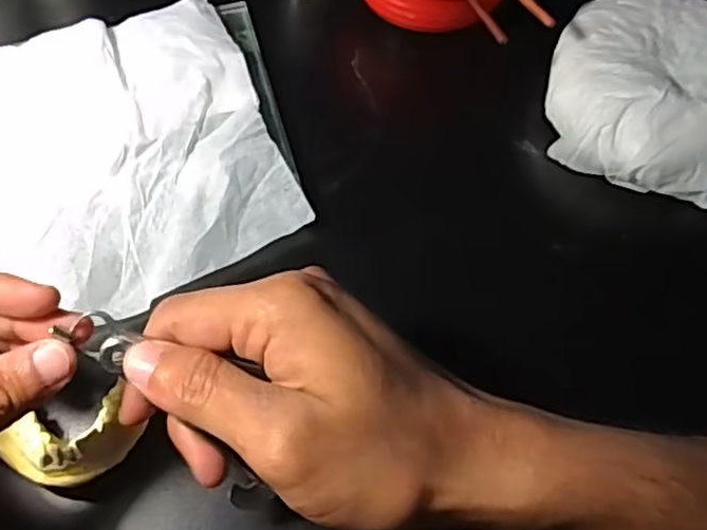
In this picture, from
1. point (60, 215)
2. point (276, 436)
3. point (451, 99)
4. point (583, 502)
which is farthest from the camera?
point (451, 99)

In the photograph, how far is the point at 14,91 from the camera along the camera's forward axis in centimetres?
35.9

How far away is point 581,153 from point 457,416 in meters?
0.191

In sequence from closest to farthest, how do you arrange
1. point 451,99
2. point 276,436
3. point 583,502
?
point 276,436
point 583,502
point 451,99

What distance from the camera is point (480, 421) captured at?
23.3 cm

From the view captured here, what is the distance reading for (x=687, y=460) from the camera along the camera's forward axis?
0.240 metres

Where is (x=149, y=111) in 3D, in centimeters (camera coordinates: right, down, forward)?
(-10.9, -8.1, 35.2)

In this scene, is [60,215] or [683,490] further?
[60,215]

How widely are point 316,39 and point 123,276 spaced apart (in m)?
0.207

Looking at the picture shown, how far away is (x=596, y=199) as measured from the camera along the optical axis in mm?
382

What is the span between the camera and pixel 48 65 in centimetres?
36.6

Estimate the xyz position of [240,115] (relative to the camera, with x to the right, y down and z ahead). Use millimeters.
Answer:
(-60, -77, 351)

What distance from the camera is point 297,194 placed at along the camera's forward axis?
1.139ft

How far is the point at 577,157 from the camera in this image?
1.222 ft

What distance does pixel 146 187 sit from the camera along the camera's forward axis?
0.339 meters

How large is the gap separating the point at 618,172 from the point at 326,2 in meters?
0.203

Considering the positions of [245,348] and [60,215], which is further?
[60,215]

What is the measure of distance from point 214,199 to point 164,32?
115mm

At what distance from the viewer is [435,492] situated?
22.1 centimetres

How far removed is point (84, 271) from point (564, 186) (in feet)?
0.820

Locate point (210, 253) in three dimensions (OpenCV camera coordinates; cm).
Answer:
(-7.0, -0.6, 33.0)

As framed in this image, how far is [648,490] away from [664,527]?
0.55 inches

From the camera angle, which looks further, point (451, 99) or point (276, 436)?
point (451, 99)
